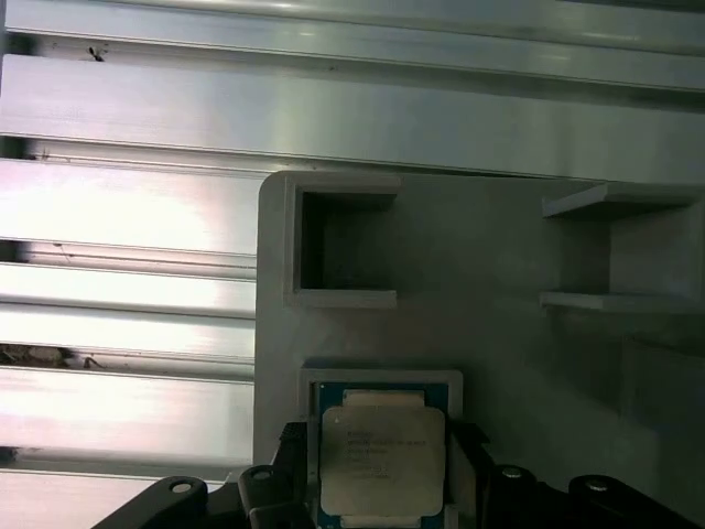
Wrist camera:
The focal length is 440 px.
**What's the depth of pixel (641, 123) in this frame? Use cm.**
17.2

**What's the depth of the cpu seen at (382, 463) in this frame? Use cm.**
14.7

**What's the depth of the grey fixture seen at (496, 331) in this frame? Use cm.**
16.5

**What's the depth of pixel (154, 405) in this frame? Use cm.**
16.8

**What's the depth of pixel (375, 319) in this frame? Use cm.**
16.3

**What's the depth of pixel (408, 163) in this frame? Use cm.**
16.9

